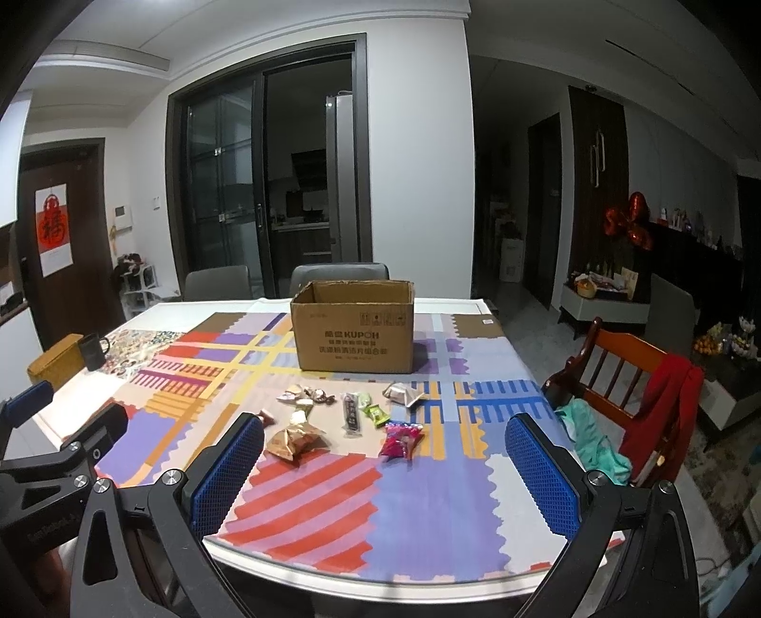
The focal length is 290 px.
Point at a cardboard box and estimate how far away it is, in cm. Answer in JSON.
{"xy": [355, 327], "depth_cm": 54.0}
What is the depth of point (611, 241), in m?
2.036
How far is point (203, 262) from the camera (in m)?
1.945
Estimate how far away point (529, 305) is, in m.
2.875
